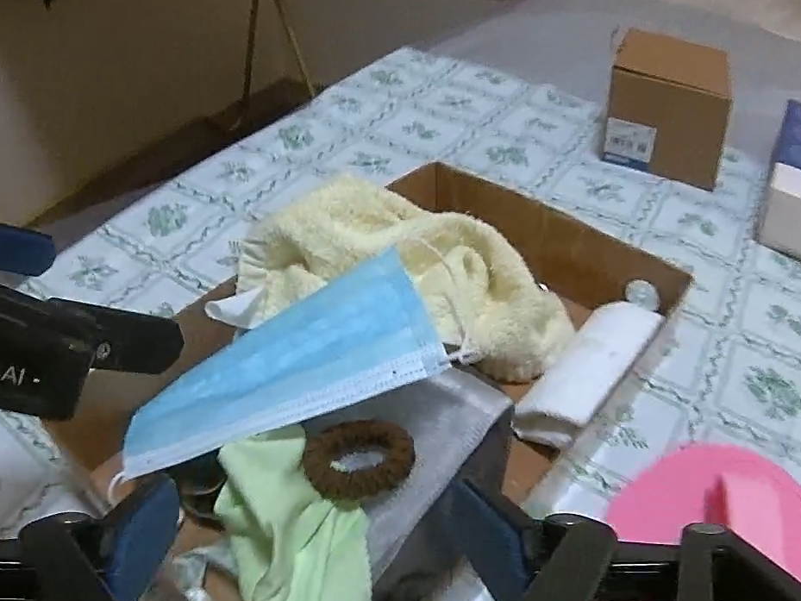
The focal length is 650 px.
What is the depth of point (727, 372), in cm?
37.6
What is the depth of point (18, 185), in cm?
138.5
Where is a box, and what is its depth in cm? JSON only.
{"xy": [669, 89], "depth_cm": 50.3}
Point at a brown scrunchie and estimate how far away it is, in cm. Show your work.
Position in the image: (343, 439)
Endpoints: (303, 460), (414, 460)
Apparent size = 414 - 303 = 111 px
True size ≈ 5.2 cm
Distance from the camera = focal length * true size / apparent size = 650 * 5.2 / 111 = 30.5 cm
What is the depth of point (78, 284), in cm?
50.4
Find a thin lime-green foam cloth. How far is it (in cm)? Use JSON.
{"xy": [296, 544], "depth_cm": 26.9}
